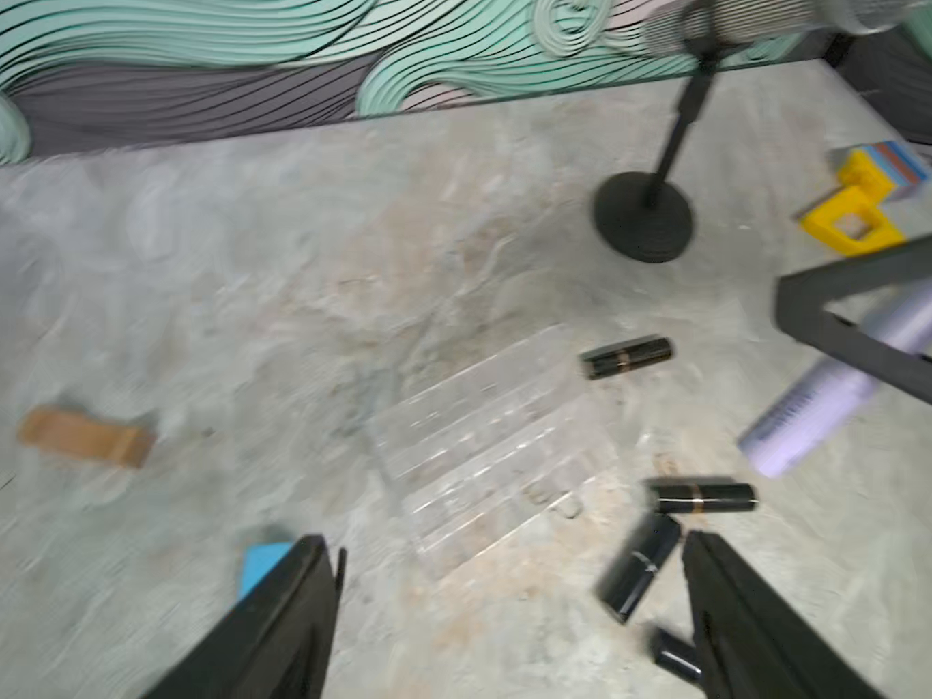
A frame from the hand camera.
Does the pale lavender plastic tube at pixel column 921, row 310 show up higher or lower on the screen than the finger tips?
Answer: Higher
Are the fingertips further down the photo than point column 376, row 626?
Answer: No
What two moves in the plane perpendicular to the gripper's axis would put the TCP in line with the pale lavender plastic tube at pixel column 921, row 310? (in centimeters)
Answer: Right 12.6 centimeters, then up 2.1 centimeters
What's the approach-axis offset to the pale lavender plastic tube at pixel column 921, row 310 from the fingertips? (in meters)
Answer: 0.061 meters
